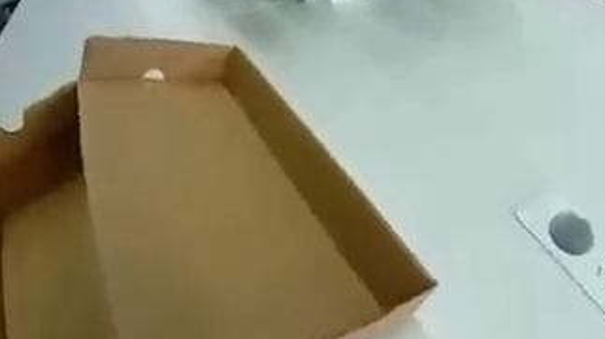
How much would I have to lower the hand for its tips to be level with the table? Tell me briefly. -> The tips are 10.8cm up.
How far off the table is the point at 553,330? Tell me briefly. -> Its height is 0.0cm.
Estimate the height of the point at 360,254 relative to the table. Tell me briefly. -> It's 1.7cm up.
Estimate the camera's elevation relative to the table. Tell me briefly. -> It's 24.3cm up.
